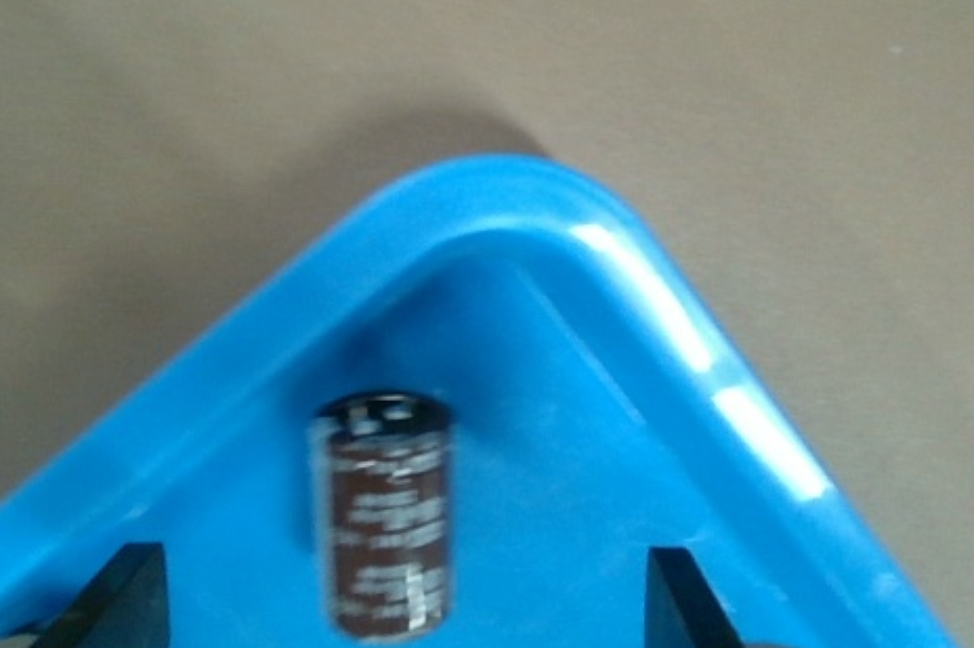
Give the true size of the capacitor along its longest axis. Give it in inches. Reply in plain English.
Maybe 1.9 in.
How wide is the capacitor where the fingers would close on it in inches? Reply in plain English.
Just about 1.1 in.
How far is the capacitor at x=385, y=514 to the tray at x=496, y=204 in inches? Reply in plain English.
Approximately 2.5 in.
